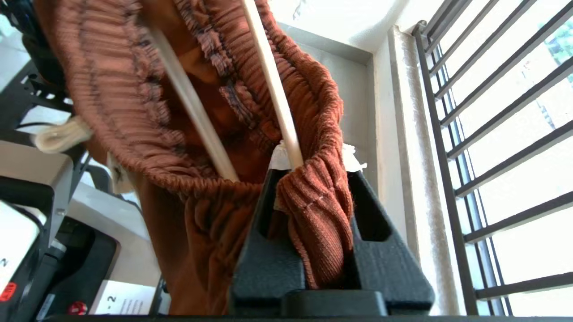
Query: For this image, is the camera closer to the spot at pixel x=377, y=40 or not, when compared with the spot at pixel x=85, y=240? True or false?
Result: False.
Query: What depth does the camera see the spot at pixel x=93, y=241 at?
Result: The camera is 58.1 centimeters from the spot at pixel x=93, y=241.
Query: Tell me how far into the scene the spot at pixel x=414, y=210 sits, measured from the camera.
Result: The depth is 77.1 centimeters.
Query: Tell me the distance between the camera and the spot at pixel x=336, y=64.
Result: Around 146.6 centimeters.
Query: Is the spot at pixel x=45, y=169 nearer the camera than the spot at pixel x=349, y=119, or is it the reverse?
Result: Should be the spot at pixel x=45, y=169.
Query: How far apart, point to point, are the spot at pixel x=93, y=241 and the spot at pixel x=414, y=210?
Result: Close to 75.8 centimeters.
